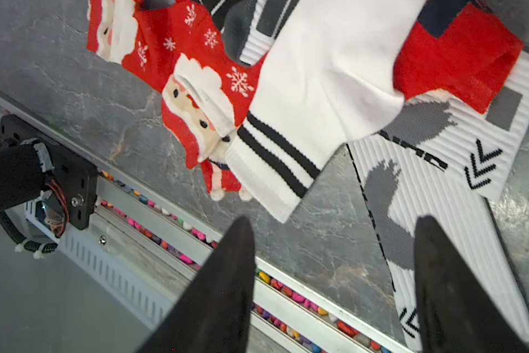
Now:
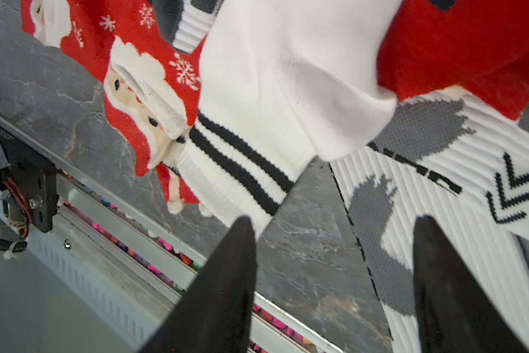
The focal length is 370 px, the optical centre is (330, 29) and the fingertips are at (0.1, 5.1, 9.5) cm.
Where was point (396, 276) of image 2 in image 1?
[399, 238]
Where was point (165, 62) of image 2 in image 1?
[223, 74]
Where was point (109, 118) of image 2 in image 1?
[165, 120]
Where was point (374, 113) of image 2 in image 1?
[388, 107]
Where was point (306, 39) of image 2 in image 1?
[343, 55]
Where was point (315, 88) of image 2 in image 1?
[348, 89]
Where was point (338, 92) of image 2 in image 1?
[364, 92]
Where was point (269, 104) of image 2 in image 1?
[311, 102]
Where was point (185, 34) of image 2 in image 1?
[250, 51]
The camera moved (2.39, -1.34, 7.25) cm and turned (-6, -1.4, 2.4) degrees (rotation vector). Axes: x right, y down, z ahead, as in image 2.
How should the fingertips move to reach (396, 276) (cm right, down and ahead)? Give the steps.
Match in image 1: (399, 238)
Lens distortion: small
Without the rotation = (399, 238) rotated by (6, 1.4, -2.4) degrees = (412, 187)
Parallax in y = 187 - 276 = -89 px
Pixels from centre = 187 - 29 = 158 px
Depth = (focal length × move down - pixels from centre × move ahead) / parallax = (370 × (-1.34) - 158 × 7.25) / (-89) = (-495.8 - 1145.5) / (-89) = -1641.3 / (-89) = 18.4 cm
Right of the camera ≈ 3.3 cm
Down from the camera ≈ 11.4 cm
From the fingertips = (right, down, depth) - fingertips = (3.3, 11.4, 18.4) - (0.1, 5.1, 9.5) = (3.2, 6.3, 8.9) cm
Is that point where the fingertips would close? no
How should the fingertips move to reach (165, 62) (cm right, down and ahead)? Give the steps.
Match in image 1: (223, 74)
Lens distortion: small
Without the rotation = (223, 74) rotated by (6, 1.4, -2.4) degrees = (235, 39)
Parallax in x = 235 - 165 = 70 px
Pixels from centre = 235 - 330 = -95 px
Depth = (focal length × move right - pixels from centre × move ahead) / parallax = (370 × 2.39 - (-95) × 7.25) / 70 = (884.3 - (-688.75)) / 70 = 1573.05 / 70 = 22.5 cm
Right of the camera = (x - centre x) × depth / focal length = (165 - 330) × 22.5 / 370 = -10.0 cm
Down from the camera = (y - centre y) × depth / focal length = (62 - 29) × 22.5 / 370 = 2.0 cm
From the fingertips = (right, down, depth) - fingertips = (-10.0, 2.0, 22.5) - (0.1, 5.1, 9.5) = (-10.1, -3.1, 13.0) cm
Is that point where the fingertips would close? no
